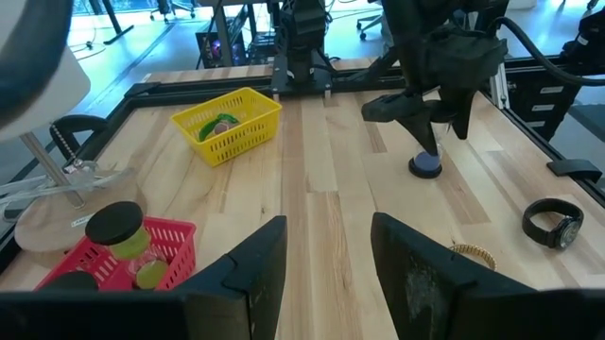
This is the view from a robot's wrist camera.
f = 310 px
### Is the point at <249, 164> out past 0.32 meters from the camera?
Yes.

